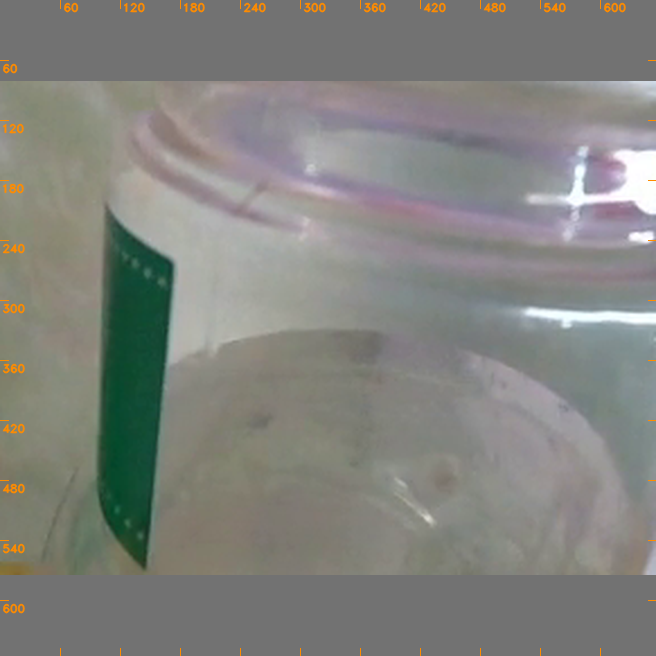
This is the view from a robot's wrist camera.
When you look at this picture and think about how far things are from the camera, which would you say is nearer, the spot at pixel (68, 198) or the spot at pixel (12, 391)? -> The spot at pixel (12, 391)
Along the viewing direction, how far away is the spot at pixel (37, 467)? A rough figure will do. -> Approximately 39 cm
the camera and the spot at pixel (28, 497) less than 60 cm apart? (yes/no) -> Yes
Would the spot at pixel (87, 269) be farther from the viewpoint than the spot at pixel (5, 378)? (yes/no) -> Yes
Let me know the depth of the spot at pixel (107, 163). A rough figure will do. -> Approximately 51 cm
